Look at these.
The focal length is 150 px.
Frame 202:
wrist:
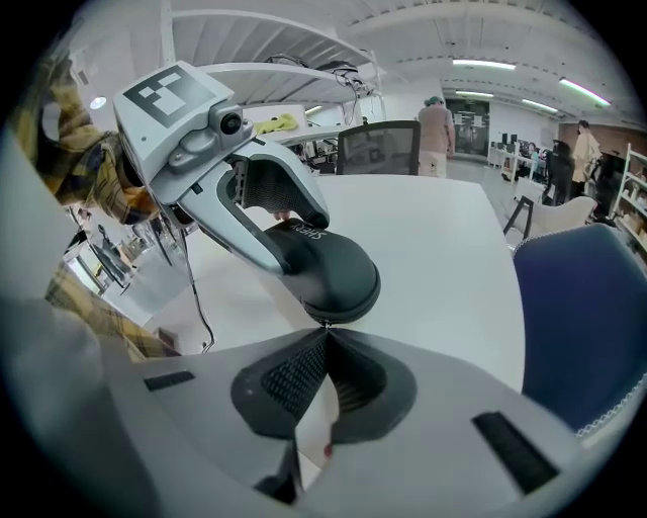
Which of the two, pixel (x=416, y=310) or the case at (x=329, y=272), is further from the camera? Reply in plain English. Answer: Pixel (x=416, y=310) is the more distant one.
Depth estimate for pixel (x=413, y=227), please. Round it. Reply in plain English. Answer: Looks like 0.23 meters.
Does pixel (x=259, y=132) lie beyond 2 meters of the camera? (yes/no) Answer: No.
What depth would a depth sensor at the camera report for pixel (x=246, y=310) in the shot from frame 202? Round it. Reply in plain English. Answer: 0.16 meters.
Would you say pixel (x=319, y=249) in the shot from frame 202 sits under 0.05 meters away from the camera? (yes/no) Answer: No.
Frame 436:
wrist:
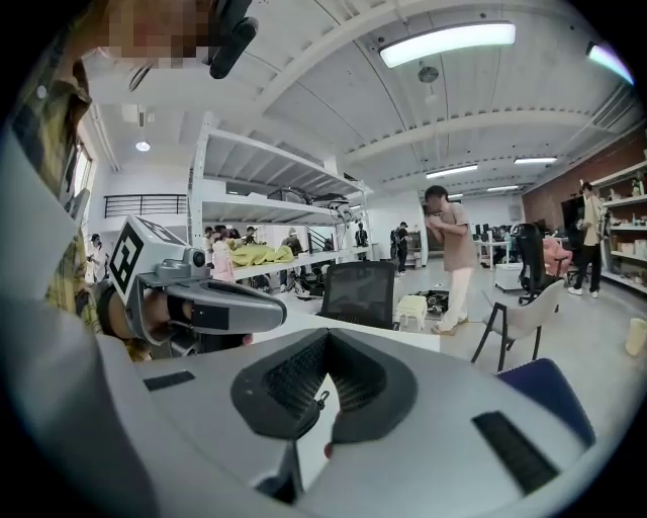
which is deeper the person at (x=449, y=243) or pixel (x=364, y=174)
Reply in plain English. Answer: Pixel (x=364, y=174) is the farther one.
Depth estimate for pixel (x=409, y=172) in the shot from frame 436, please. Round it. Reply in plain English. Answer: Close to 3.67 meters.
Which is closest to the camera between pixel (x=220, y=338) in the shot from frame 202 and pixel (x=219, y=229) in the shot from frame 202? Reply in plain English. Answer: Pixel (x=219, y=229) in the shot from frame 202, it seems.
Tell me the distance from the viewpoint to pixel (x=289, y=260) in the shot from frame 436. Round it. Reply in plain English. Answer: About 1.03 meters.
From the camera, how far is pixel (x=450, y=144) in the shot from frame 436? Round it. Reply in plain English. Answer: Somewhere near 2.22 meters.
